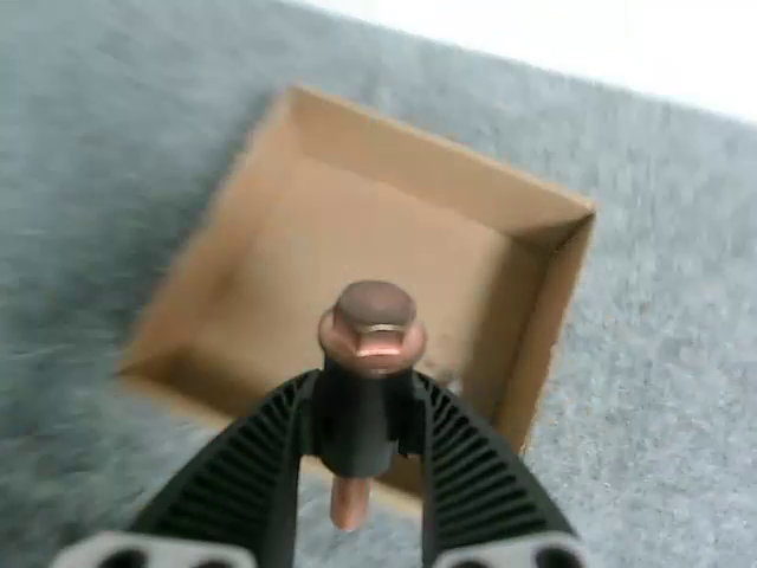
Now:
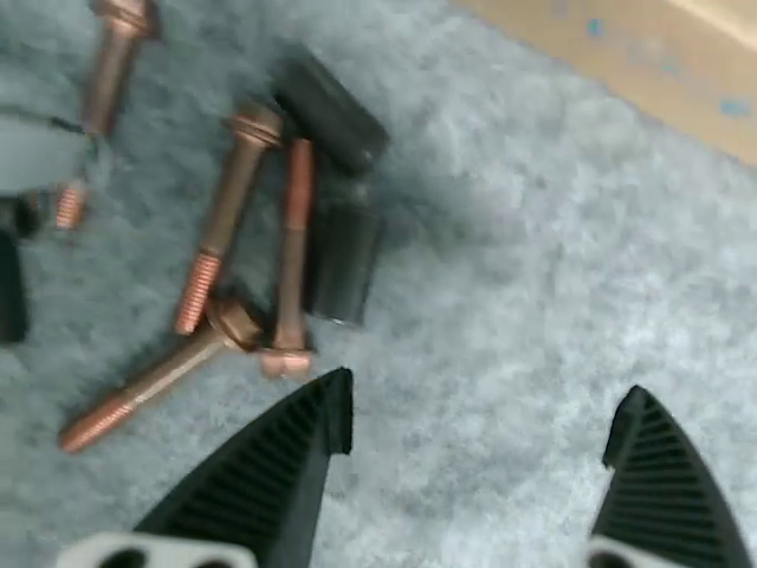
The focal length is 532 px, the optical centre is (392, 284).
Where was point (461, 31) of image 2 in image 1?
hidden
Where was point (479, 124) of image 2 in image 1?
hidden
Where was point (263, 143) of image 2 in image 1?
out of view
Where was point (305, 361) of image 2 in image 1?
out of view
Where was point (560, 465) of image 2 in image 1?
out of view
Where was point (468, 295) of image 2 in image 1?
out of view
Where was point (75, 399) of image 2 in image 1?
out of view
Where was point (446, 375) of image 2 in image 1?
out of view
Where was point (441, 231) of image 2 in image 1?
out of view
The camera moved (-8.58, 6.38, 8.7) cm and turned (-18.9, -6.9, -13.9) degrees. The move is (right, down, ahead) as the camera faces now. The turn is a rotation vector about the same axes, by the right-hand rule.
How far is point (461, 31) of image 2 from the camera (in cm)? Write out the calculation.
In image 1: hidden, so can't triangulate
Depth: about 17.3 cm
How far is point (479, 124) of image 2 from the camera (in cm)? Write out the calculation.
In image 1: hidden, so can't triangulate
Depth: about 17.4 cm
